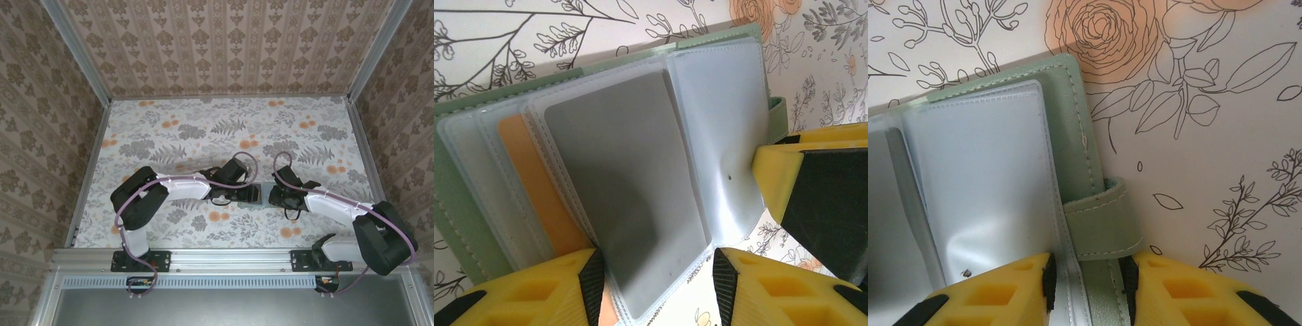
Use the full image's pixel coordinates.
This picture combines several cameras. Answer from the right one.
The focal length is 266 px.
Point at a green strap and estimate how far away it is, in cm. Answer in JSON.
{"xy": [1102, 227], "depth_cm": 8.5}
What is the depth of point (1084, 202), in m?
0.09
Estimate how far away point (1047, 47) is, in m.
0.09
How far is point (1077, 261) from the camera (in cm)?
8.9
